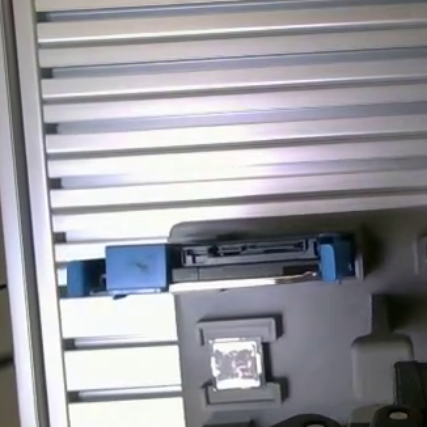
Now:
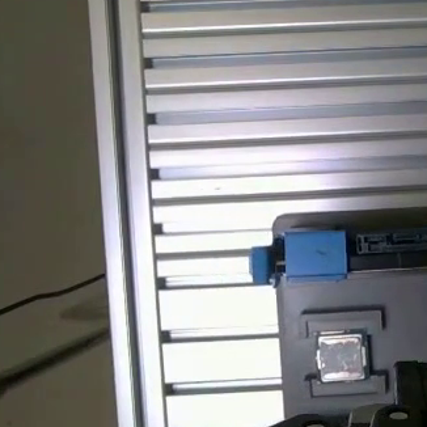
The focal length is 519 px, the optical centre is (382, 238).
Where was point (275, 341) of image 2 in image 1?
[174, 348]
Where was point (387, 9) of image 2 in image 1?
[281, 16]
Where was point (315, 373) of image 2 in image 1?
[210, 381]
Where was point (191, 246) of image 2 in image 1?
[92, 254]
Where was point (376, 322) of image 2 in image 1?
[270, 330]
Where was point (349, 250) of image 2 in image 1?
[170, 263]
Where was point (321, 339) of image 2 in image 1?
[215, 347]
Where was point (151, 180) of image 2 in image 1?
[50, 188]
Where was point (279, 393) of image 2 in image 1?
[179, 400]
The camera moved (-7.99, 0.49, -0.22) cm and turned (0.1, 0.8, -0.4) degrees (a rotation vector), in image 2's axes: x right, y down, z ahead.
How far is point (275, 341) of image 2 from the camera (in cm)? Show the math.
In image 1: (174, 348)
Lens distortion: small
Without the rotation = (174, 348) rotated by (-0.1, -0.8, 0.4) degrees = (165, 348)
Shift in x = 165 - 275 = -110 px
Pixels from centre = 165 - 382 = -217 px
Depth = (focal length * move right - pixels from centre * move ahead) / shift = (519 * (-7.99) - (-217) * (-0.22)) / (-110) = (-4146.81 - 47.74) / (-110) = -4194.55 / (-110) = 38.1 cm
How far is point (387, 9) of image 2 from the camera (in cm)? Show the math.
In image 1: (281, 16)
Lens distortion: small
Without the rotation = (281, 16) rotated by (-0.1, -0.8, 0.4) degrees = (275, 16)
Shift in x = 275 - 387 = -112 px
Pixels from centre = 275 - 382 = -107 px
Depth = (focal length * move right - pixels from centre * move ahead) / shift = (519 * (-7.99) - (-107) * (-0.22)) / (-112) = (-4146.81 - 23.54) / (-112) = -4170.35 / (-112) = 37.2 cm
